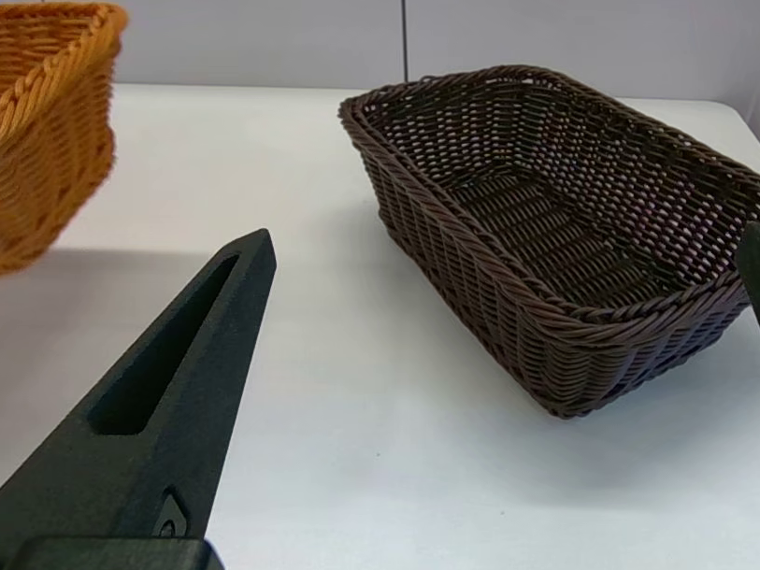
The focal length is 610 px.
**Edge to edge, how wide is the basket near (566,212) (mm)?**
189 millimeters

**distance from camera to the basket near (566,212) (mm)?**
470 millimeters

